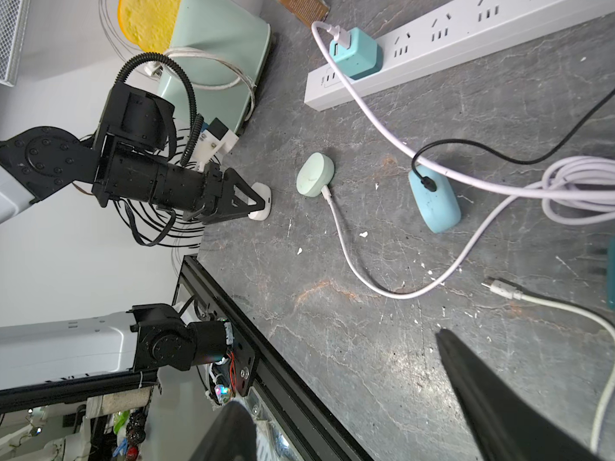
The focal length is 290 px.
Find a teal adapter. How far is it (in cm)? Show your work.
Location: (359, 61)
Endpoints: (337, 66), (376, 43)
Size in the image = √((376 − 337)² + (66 − 43)²) = 45 px
Real size ≈ 5.1 cm
Depth = focal length × real size ÷ size in the image = 290 × 5.1 ÷ 45 = 32.9 cm
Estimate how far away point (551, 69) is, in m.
0.262
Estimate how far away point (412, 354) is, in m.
0.266
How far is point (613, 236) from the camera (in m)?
0.206
